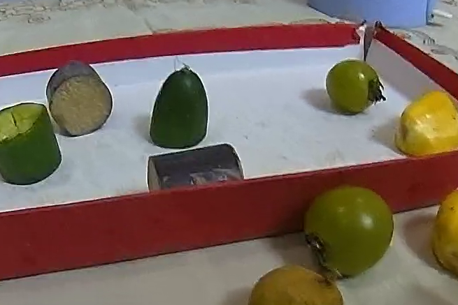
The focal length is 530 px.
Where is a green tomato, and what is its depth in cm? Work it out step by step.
Pixel: (347, 225)
Edges: (329, 190), (371, 267)
Span in pixels = sqrt((371 - 329)^2 + (267 - 190)^2) = 88 px
Physical span ≈ 3.3 cm
Distance = focal length * physical span / span in pixels = 530 * 3.3 / 88 = 19.9 cm
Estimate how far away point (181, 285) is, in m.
0.196
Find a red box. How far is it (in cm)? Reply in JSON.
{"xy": [79, 234], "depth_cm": 19.4}
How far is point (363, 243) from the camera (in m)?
0.184
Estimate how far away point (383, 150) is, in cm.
27.9
